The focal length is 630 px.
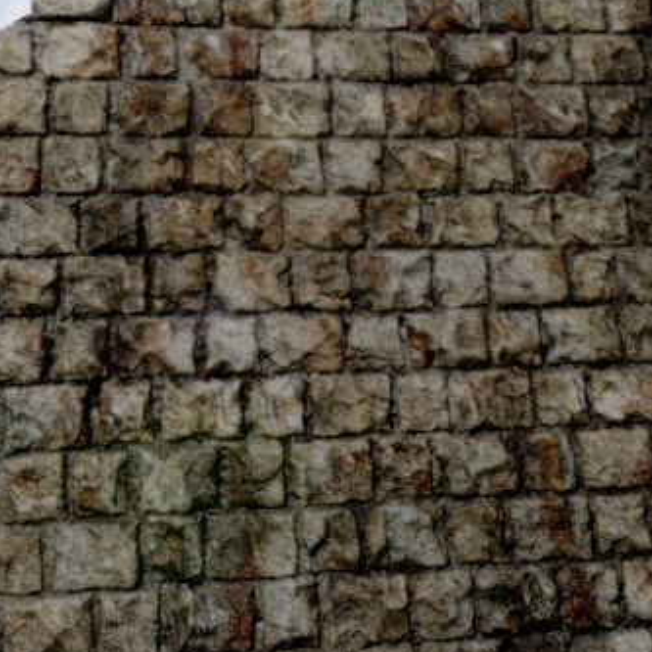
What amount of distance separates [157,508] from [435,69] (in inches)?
163

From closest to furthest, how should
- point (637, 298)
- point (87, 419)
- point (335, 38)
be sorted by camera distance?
1. point (87, 419)
2. point (335, 38)
3. point (637, 298)

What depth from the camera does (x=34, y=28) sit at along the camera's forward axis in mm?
4452

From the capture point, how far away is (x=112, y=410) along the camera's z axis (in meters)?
4.67

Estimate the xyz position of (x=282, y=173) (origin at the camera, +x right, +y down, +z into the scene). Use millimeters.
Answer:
(-356, -1248, 4948)

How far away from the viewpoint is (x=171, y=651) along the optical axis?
4.77 m

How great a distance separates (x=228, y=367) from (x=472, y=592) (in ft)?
7.99

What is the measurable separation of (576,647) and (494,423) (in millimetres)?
1649

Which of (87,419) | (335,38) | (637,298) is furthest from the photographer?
(637,298)

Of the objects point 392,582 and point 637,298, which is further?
point 637,298

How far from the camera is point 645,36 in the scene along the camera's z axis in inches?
222

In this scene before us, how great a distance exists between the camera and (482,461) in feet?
17.4

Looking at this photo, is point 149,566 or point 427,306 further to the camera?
point 427,306

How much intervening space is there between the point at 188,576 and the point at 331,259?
8.32ft

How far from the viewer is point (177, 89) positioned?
4.74 metres

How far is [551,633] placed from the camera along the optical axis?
5.37 metres

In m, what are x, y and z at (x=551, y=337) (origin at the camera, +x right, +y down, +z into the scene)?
(1.78, 0.04, 5.45)

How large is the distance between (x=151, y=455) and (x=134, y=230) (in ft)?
5.52

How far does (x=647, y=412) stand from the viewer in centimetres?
561

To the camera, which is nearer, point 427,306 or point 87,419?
point 87,419

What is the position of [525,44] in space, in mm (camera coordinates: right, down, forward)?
(1742, -2486, 5401)

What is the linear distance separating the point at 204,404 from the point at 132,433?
0.57 m

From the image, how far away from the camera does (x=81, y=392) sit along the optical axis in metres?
4.61
